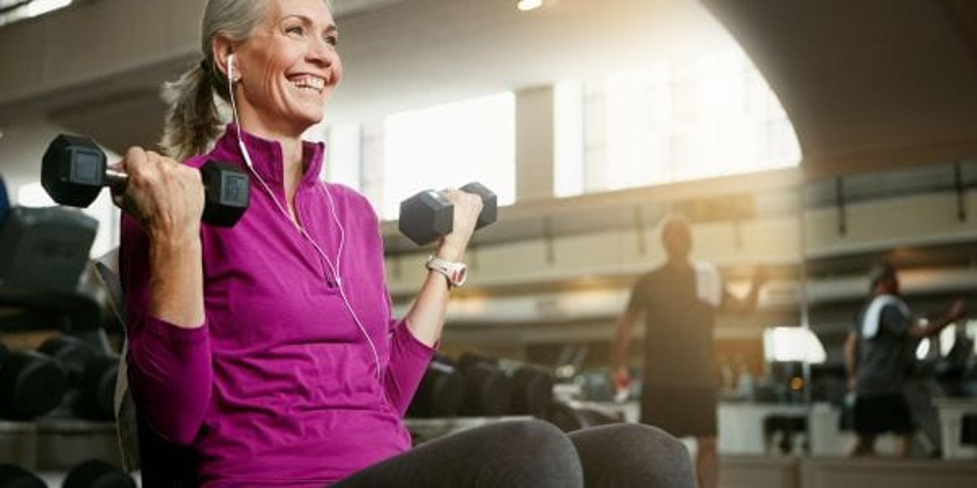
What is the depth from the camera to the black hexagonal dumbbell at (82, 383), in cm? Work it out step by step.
Edges: (77, 336), (78, 417)
Actual size parallel to the image plane: about 21.8 cm
Apparent size = sqrt((78 - 77)^2 + (417 - 336)^2) = 81 px
Focal length: about 1090 px
Depth = focal length * actual size / apparent size = 1090 * 21.8 / 81 = 293.4 cm
